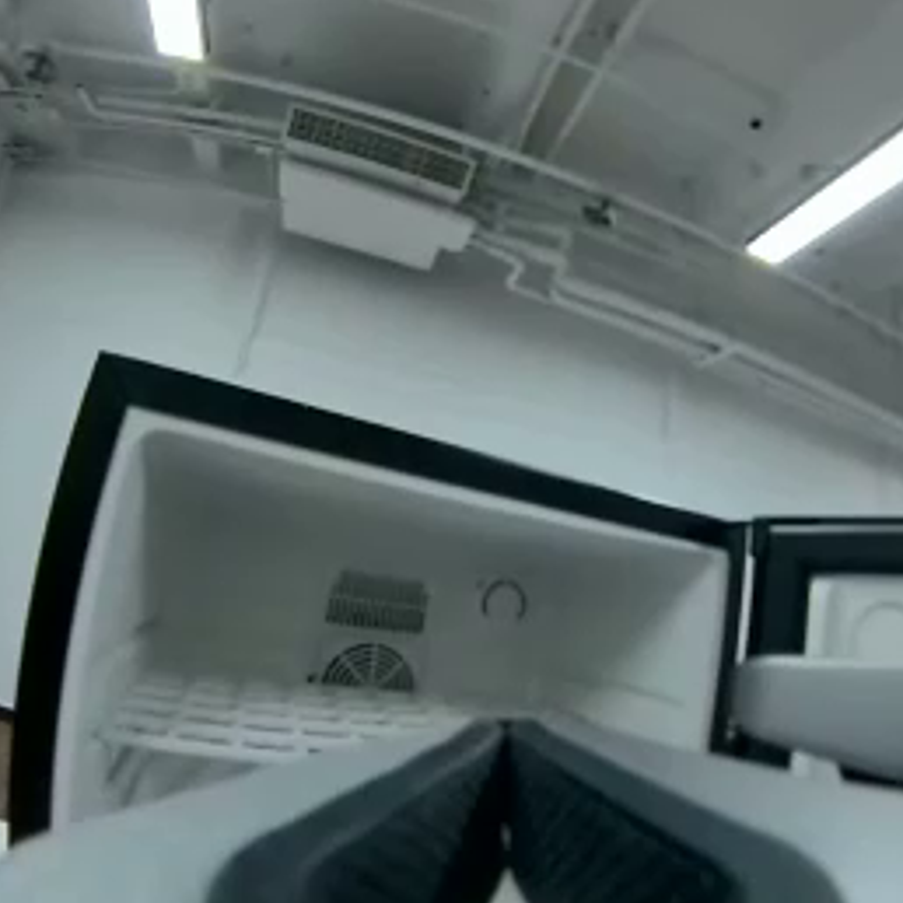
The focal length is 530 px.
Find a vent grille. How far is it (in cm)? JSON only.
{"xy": [365, 600], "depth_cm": 44.8}
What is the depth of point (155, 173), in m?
2.602
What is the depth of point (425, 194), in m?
2.405
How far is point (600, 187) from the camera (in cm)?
221.0
